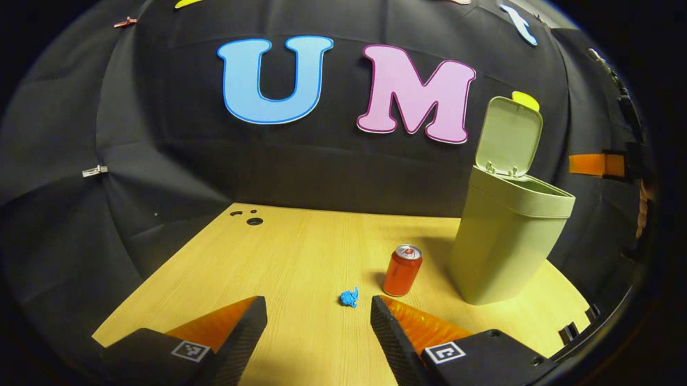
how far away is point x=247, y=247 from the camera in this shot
52.5 cm.
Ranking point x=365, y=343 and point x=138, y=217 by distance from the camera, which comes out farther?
Point x=138, y=217.
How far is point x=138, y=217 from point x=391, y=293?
83.7 cm.
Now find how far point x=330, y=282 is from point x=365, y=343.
17.9 cm.
